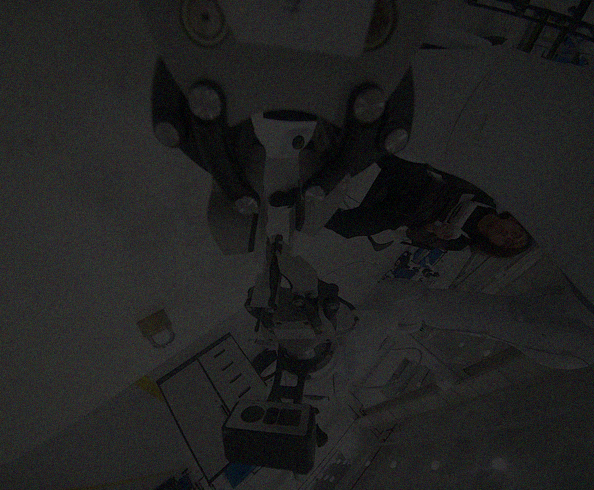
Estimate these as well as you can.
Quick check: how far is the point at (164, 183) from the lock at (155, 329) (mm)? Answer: 244
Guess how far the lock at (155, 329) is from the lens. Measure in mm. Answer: 363
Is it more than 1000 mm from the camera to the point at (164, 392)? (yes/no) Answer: Yes.
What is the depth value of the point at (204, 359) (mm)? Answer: 2150
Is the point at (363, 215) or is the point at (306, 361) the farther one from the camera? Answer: point at (363, 215)
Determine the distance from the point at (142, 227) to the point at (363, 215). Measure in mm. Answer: 1111
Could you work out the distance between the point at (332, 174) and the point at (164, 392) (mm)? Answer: 2484
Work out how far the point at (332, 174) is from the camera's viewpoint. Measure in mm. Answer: 81
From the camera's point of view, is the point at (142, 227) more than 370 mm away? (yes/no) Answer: No.
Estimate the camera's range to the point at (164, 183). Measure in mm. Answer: 255
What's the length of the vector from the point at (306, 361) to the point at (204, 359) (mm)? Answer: 2272
